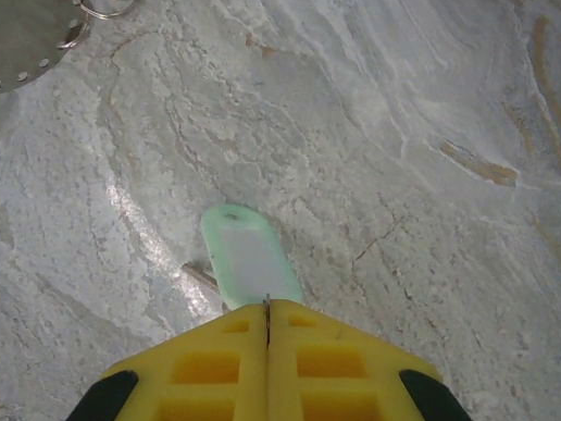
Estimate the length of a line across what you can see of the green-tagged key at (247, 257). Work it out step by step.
Actual size ~ 2.2 cm
Endpoints: (212, 270), (281, 246)
Apparent size = sqrt((281 - 212)**2 + (270 - 246)**2) = 73 px
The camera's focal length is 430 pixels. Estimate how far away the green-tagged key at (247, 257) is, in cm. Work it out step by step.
Depth = focal length * actual size / apparent size = 430 * 2.2 / 73 = 13.0 cm
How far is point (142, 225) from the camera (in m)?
0.149
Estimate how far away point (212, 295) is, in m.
0.143
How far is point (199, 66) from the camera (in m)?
0.151
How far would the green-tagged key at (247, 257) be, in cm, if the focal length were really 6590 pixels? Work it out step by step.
Depth = focal length * actual size / apparent size = 6590 * 2.2 / 73 = 198.6 cm
